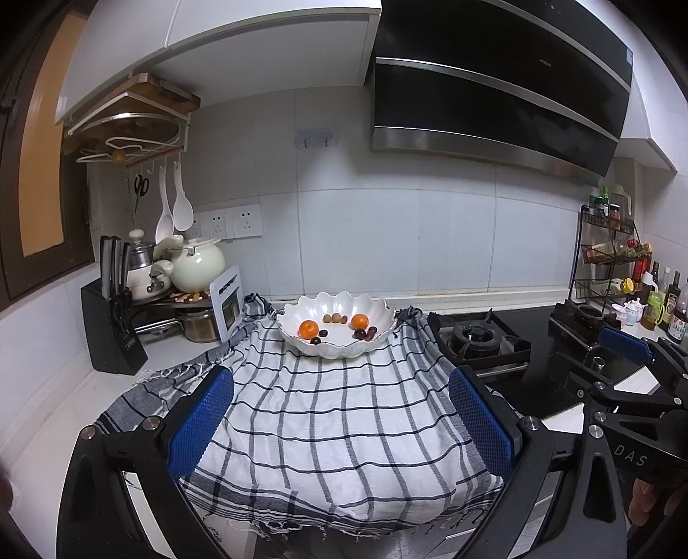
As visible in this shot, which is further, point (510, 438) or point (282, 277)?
point (282, 277)

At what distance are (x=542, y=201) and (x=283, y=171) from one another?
2.807 ft

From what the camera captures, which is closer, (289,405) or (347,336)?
(289,405)

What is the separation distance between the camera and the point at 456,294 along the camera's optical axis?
0.79 meters

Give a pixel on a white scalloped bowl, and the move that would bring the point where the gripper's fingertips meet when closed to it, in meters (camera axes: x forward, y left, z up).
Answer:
(379, 312), offset (0.570, -0.102, -0.019)

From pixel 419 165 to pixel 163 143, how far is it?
700mm

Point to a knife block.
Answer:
(113, 331)

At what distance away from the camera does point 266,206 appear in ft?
2.30

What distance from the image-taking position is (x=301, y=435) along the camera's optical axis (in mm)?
373

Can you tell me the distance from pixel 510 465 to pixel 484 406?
2.7cm

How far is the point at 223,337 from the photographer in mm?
604

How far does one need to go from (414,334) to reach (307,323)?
10.59 inches

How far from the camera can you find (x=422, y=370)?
498 millimetres

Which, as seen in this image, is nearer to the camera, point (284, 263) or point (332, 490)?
point (332, 490)

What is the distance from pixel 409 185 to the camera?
0.68 meters

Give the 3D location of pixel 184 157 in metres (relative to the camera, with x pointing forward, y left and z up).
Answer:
(0.629, 0.480, 0.413)

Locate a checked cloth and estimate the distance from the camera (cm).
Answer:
(327, 413), 42.1 cm

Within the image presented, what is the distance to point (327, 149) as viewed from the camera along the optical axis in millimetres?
646

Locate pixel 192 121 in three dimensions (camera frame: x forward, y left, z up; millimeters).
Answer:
(587, 453, 521)

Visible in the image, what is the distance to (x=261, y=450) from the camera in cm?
33.8
